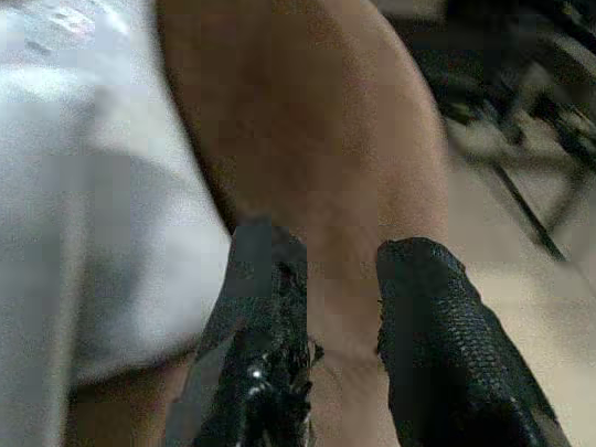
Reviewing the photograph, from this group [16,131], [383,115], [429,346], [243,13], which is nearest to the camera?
[429,346]

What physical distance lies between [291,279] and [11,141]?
26.7 centimetres

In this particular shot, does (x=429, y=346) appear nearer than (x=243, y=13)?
Yes

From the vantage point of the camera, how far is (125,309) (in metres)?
0.38

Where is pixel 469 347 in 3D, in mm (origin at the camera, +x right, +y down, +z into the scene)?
(24, 17, 63)

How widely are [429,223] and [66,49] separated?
13.90 inches

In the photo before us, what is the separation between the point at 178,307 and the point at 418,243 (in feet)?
1.12

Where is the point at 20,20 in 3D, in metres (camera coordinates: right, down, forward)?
(-0.255, -0.187, 0.406)

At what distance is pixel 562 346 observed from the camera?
922 mm

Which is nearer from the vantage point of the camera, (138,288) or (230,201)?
(138,288)

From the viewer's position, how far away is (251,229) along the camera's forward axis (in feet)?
0.29

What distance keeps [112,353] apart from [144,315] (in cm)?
3.9

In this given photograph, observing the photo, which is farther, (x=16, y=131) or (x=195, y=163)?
(x=195, y=163)

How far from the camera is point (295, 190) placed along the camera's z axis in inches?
16.58

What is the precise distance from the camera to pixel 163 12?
1.572ft

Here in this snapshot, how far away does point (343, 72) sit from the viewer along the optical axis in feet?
1.31

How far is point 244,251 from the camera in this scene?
8.2 cm

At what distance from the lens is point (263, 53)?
17.86 inches

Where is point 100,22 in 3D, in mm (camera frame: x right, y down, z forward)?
(-188, -191, 420)

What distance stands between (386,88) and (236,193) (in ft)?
0.64

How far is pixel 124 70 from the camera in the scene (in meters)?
0.42

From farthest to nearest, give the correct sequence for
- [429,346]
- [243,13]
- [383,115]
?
[243,13] > [383,115] > [429,346]

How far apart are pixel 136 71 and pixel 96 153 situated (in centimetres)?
9.8
